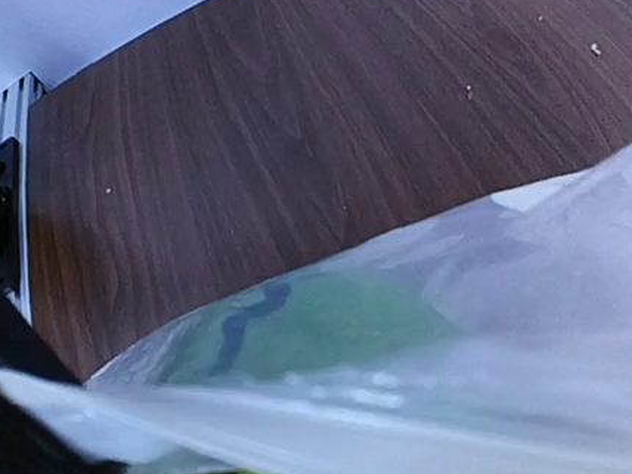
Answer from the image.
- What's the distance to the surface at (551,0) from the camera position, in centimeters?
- Around 39.0 cm.
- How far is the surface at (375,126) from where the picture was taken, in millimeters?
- Around 374 mm.
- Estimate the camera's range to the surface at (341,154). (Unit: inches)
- Around 14.6 in.
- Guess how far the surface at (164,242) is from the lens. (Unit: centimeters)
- Around 37.8 cm.
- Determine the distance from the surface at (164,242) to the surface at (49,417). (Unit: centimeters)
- Around 35.3 cm.
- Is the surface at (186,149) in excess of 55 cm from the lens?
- No.
